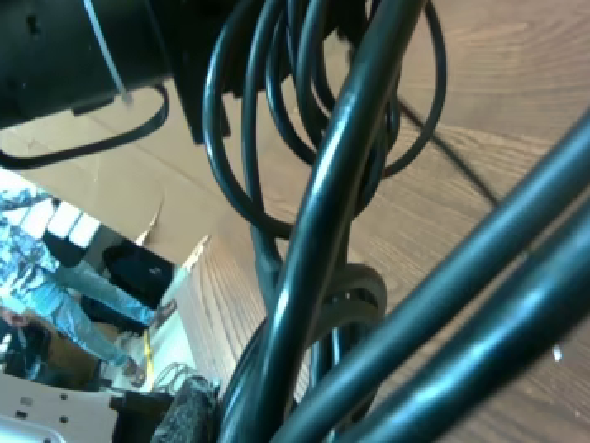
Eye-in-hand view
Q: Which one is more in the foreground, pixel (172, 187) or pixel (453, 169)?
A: Pixel (453, 169).
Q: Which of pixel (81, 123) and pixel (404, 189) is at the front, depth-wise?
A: Pixel (404, 189).
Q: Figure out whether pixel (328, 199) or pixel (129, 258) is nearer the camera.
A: Pixel (328, 199).
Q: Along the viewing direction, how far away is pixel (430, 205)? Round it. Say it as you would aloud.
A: Fifty-two centimetres.
